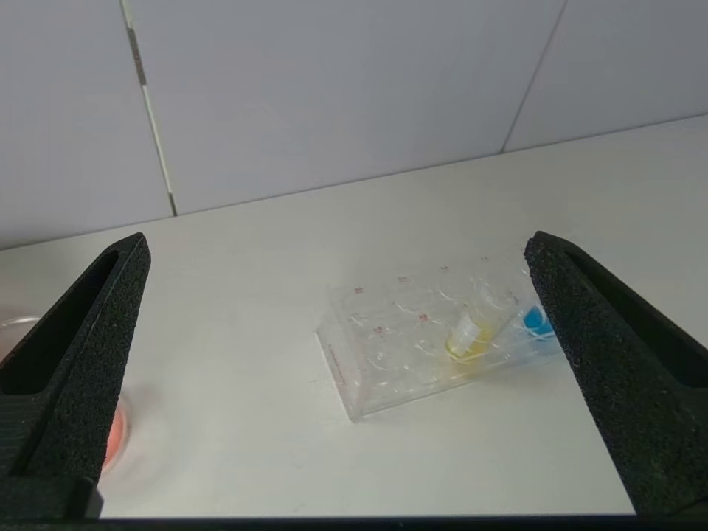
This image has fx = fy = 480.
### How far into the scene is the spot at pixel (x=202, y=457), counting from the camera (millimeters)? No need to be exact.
346 millimeters.

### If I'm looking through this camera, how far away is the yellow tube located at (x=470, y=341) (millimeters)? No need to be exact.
363 millimeters.

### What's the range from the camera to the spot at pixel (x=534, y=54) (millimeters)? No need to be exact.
505 millimeters.

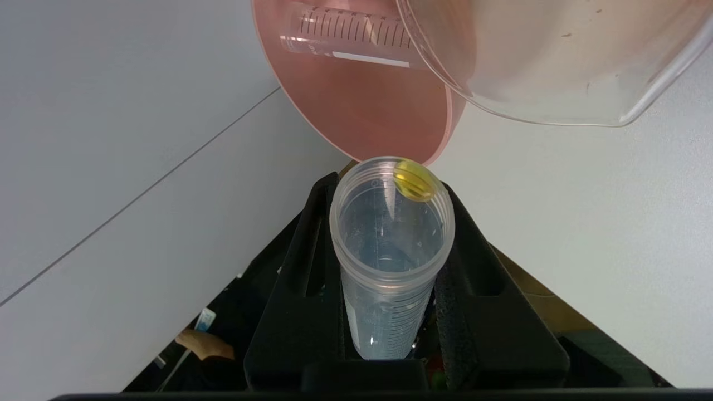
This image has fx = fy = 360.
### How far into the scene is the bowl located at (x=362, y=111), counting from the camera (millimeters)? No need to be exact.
282 millimeters.

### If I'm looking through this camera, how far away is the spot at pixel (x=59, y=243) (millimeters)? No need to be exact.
314 millimeters.

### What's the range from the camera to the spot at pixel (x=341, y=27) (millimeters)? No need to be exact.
226 millimeters.

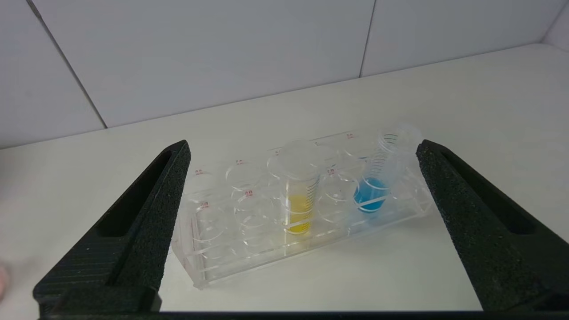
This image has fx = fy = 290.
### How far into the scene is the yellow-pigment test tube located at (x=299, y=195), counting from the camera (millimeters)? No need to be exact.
235 millimeters.

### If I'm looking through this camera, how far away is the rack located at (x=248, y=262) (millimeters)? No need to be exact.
271 millimeters.

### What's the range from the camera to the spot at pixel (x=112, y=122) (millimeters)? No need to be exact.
402 millimeters.

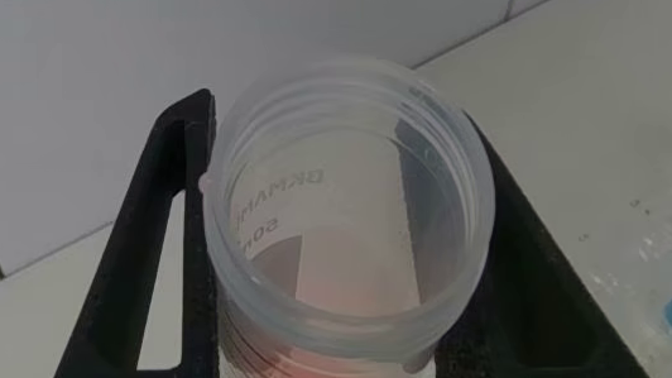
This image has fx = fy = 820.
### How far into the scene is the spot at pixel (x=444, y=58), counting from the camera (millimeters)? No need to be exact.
587 millimeters.

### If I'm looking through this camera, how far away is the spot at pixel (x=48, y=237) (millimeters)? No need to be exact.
451 millimeters.

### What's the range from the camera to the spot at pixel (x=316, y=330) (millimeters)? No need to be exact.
89 millimeters.

